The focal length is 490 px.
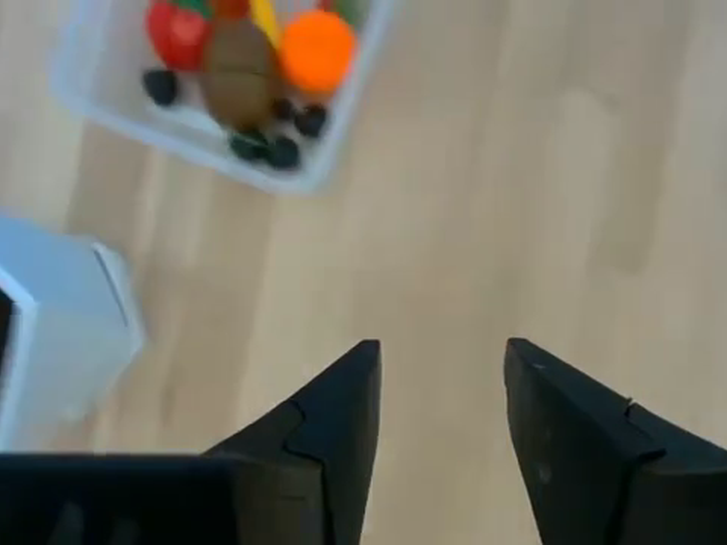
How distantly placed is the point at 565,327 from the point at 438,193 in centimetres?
14.2

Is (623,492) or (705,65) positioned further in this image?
(705,65)

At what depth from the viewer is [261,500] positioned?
44 mm

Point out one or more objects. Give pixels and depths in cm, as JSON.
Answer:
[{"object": "orange ball", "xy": [315, 49], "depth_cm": 32.8}]

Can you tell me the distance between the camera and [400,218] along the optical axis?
0.371 m

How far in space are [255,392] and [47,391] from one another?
0.139m

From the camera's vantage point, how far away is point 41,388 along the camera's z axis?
26.0 cm

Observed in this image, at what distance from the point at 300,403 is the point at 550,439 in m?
0.041

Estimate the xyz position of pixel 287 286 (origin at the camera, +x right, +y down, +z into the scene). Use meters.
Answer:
(-0.057, 0.011, 0.376)

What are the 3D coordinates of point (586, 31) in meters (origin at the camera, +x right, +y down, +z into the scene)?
(0.170, -0.184, 0.361)

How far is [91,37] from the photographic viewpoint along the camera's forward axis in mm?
389

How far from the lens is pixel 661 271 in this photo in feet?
1.182

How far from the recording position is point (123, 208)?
0.383 meters

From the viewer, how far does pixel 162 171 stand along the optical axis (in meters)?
0.383

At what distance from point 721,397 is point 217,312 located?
0.394 metres

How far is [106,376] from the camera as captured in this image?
13.65 inches
